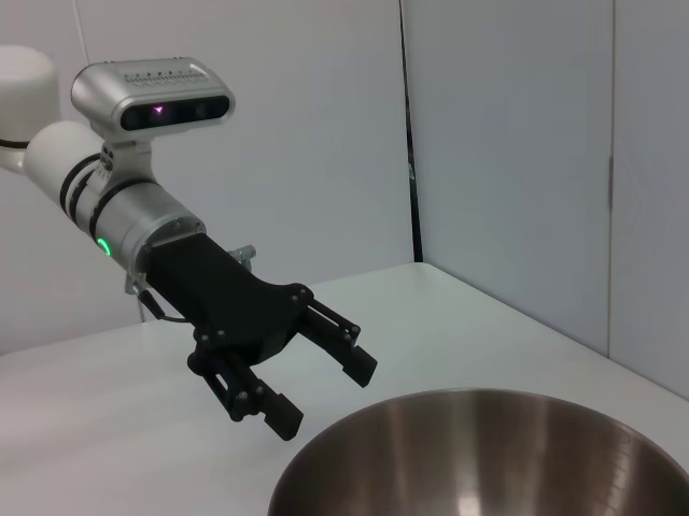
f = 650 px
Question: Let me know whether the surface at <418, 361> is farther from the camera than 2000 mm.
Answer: No

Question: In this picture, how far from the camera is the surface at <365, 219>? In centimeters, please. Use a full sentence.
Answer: The surface at <365, 219> has a depth from the camera of 95.6 cm.

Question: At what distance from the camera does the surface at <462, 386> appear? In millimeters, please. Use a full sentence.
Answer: The distance between the lens and the surface at <462, 386> is 621 mm.

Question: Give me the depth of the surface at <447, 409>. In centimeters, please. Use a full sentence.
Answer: The distance between the lens and the surface at <447, 409> is 42.4 cm.

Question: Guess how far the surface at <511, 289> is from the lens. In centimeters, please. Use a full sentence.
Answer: The distance from the camera to the surface at <511, 289> is 79.0 cm.

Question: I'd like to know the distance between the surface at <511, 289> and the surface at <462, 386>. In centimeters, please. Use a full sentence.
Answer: Between the surface at <511, 289> and the surface at <462, 386>, the distance is 20.9 cm.

